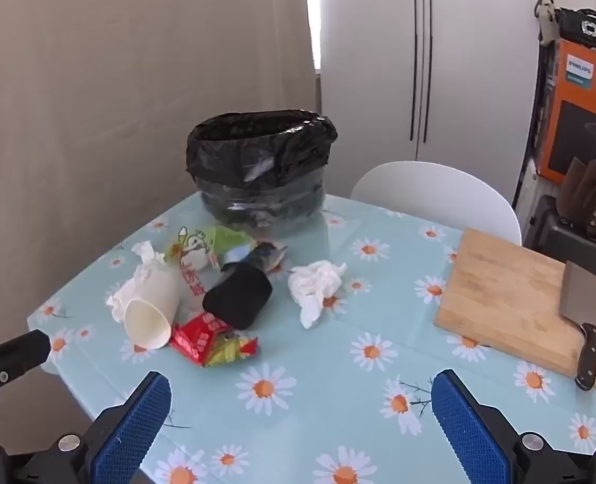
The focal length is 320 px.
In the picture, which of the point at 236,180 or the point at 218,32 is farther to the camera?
the point at 218,32

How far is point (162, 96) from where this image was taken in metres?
0.794

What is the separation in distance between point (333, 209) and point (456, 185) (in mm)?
269

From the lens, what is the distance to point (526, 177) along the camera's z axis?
1091 millimetres

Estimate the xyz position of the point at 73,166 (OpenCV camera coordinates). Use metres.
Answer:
(-0.534, -0.202, 0.629)

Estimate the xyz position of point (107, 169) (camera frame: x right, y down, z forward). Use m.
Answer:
(-0.487, -0.201, 0.718)

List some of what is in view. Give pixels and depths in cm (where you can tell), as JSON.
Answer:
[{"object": "white chair", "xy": [440, 198], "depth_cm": 63.4}, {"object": "cleaver", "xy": [579, 313]}, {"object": "wooden cutting board", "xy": [524, 303], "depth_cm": 37.7}]

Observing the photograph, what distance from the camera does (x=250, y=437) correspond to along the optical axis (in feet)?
0.909

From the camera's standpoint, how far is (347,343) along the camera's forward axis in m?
0.371

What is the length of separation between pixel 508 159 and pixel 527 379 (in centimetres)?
119.8

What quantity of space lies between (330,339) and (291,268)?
0.488 ft

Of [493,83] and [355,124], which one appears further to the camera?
[355,124]

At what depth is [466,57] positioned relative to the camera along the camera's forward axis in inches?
41.27

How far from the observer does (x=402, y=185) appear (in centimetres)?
67.7

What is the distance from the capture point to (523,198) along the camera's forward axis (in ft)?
3.653

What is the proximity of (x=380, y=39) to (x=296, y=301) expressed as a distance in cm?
131.2

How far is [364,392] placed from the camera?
31.3 cm

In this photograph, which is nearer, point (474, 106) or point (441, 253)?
point (441, 253)
